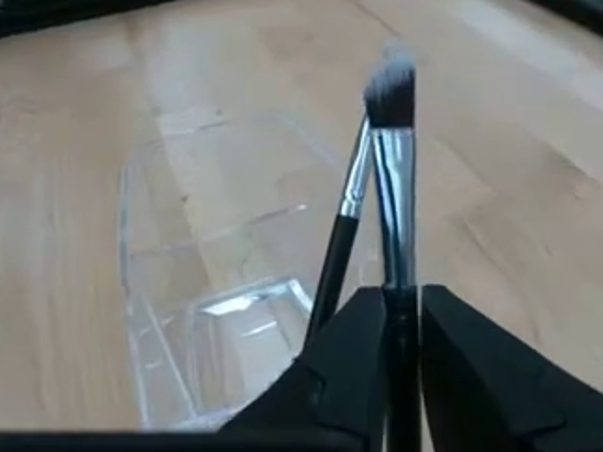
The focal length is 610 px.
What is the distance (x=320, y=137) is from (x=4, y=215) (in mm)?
170

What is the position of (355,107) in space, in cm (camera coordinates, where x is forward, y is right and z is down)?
(36.4, 3.3, -7.2)

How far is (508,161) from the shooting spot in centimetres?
30.5

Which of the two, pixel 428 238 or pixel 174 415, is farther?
pixel 428 238

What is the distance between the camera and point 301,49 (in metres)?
0.437

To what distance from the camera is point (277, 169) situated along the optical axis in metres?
0.323

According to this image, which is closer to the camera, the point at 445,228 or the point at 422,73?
the point at 445,228

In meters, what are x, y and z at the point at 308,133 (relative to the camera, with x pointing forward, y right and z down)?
(0.347, 0.005, -0.053)

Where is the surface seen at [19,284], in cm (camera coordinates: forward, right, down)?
(27.6, -12.4, 2.6)

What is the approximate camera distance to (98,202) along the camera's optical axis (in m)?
0.318

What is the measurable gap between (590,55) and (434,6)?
0.139 m

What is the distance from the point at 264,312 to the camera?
9.71 inches

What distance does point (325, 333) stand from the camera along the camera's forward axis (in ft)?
0.275

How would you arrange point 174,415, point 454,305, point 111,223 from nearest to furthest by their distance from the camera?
point 454,305
point 174,415
point 111,223

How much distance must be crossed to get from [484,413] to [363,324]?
2.2 centimetres

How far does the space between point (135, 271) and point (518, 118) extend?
0.726ft

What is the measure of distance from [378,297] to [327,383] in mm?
31

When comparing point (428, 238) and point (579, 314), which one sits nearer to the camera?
point (579, 314)

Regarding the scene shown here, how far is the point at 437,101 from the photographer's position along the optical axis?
1.174 ft

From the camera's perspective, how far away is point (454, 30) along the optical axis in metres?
0.433

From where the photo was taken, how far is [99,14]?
526 mm

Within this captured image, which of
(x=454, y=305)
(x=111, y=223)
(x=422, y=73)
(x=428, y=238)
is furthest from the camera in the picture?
(x=422, y=73)

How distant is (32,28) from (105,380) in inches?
15.45
